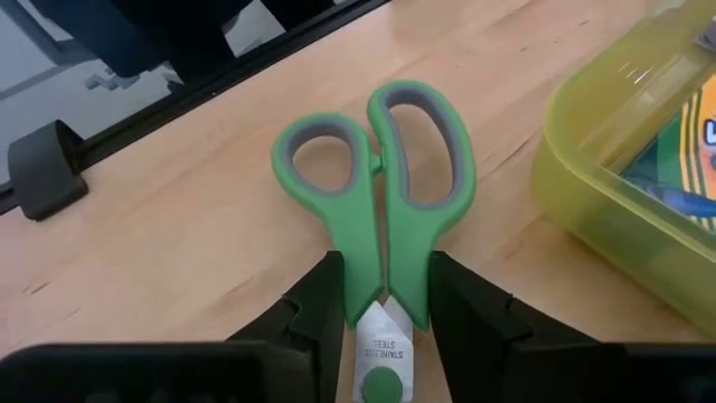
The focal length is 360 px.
Locate any green shanks and estimate the distance from the camera (centimetres).
column 360, row 274, 11.5 centimeters
Where in the image do you see the green-handled scissors, and how far from the camera (in centimetres)?
column 405, row 237, 11.9 centimeters
